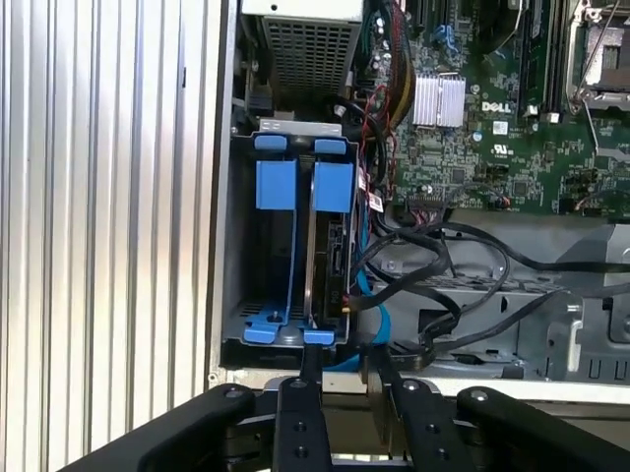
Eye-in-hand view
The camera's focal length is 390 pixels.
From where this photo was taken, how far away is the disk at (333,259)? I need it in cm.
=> 21.6 cm
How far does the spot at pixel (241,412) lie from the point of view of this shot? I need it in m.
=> 0.105 m
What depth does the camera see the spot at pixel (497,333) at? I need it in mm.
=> 261 mm
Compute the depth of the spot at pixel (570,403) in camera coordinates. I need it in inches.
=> 8.1 in
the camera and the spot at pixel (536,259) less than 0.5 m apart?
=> Yes
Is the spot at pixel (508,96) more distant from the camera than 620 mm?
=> No
